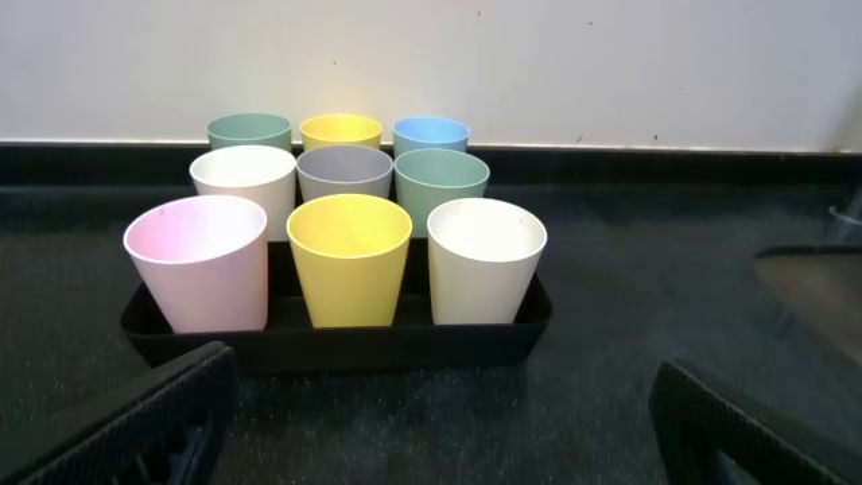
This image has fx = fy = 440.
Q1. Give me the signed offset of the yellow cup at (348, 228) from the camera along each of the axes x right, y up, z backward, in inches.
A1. [-2.0, 0.4, -11.9]

